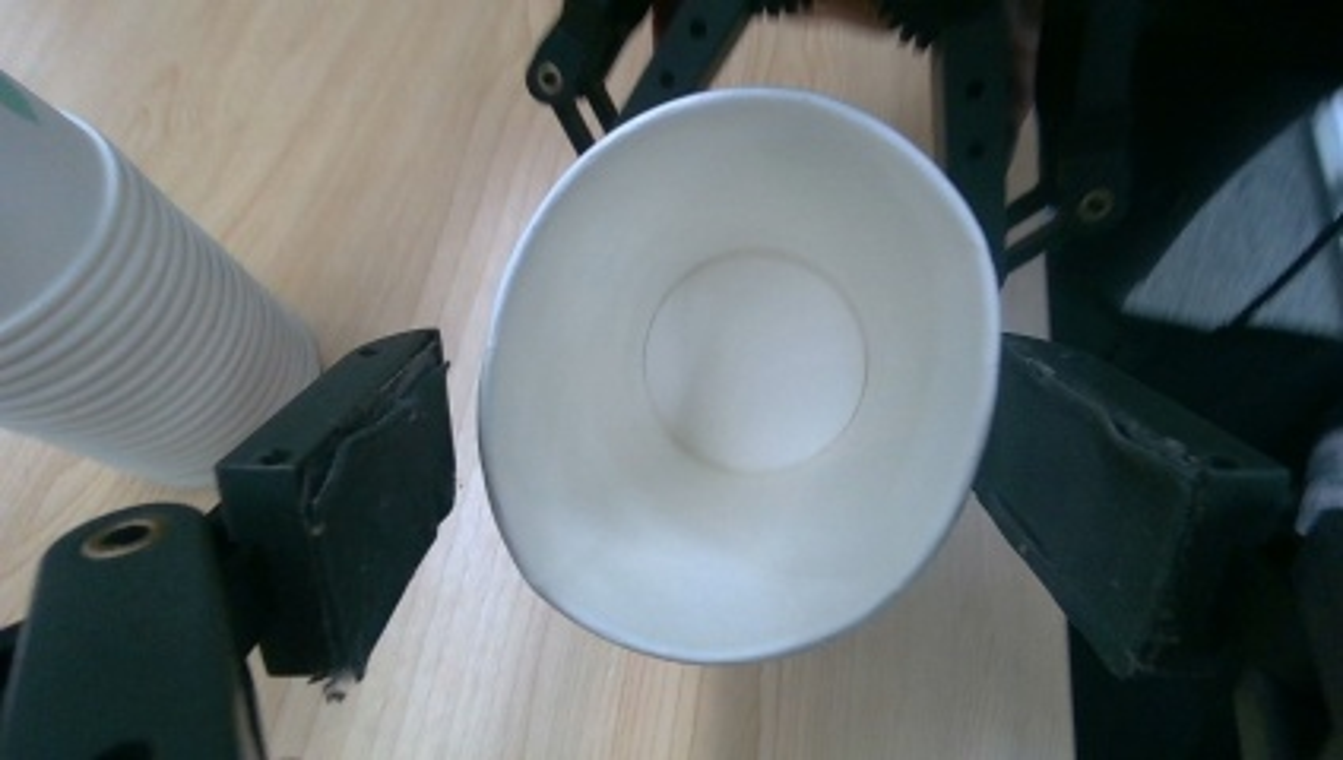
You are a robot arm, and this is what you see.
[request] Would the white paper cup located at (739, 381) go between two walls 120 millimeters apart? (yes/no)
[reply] yes
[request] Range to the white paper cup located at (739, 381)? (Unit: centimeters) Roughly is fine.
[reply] About 11 centimeters from the camera.
